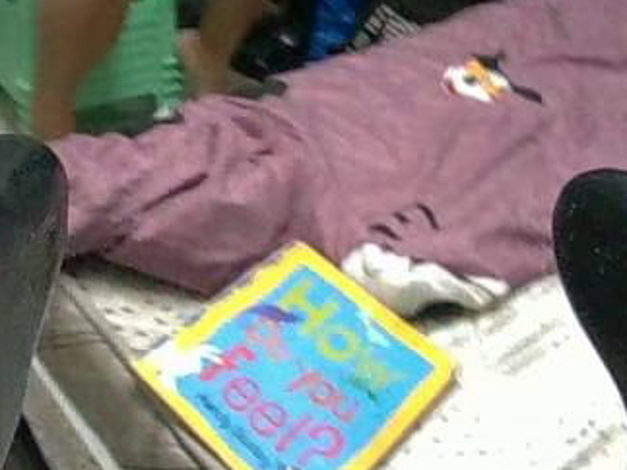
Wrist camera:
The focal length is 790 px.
Question: Could you figure out which of the purple blanket and the book is farther away?
Answer: The purple blanket.

Question: What does the book measure across? Give it in cm.
Answer: Approx. 16.6 cm.

